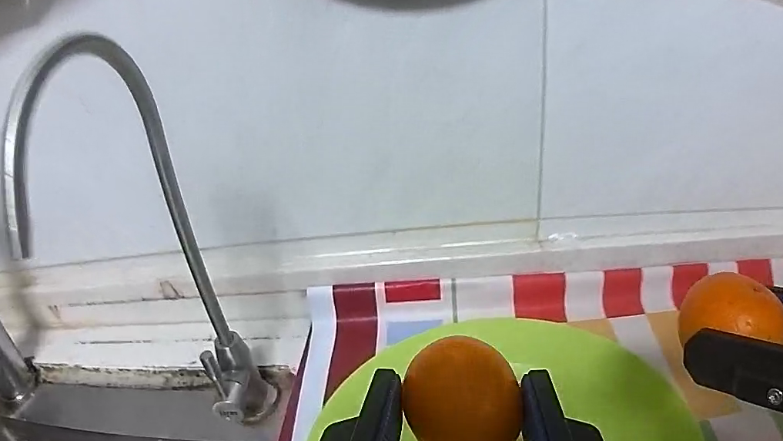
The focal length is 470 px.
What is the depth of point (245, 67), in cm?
26.9
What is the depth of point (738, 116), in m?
0.317
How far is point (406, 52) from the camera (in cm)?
27.7
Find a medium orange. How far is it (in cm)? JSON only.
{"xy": [459, 387], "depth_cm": 11.2}
